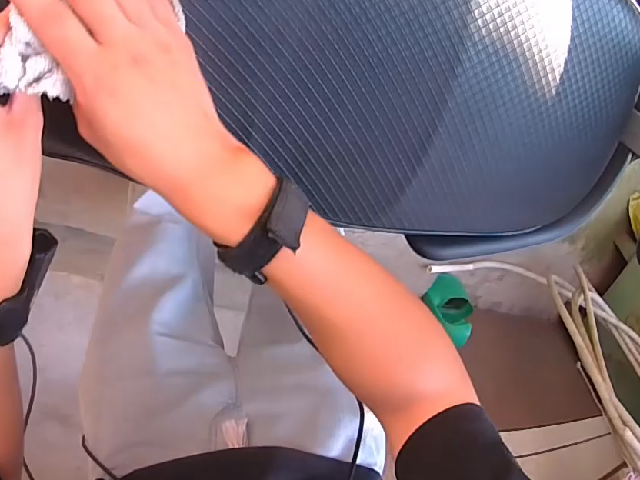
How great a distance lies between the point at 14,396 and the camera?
257 millimetres

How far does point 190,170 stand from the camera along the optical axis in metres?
0.242

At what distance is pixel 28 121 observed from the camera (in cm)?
21.2

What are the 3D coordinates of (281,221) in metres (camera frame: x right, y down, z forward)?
(-0.020, -0.010, 0.250)

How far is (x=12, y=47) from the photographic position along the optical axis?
0.613ft

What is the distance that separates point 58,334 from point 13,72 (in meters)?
1.024

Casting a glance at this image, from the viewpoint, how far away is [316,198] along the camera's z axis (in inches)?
15.14

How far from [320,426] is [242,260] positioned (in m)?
0.307

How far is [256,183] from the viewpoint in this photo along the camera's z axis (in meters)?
0.260

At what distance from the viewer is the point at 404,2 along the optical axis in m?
0.285

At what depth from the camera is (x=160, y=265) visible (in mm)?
626

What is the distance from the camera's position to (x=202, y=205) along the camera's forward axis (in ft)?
0.820

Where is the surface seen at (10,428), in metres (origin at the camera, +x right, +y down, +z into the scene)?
(-0.198, 0.135, 0.252)

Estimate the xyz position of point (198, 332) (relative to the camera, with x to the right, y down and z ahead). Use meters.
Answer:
(-0.149, 0.117, 0.572)
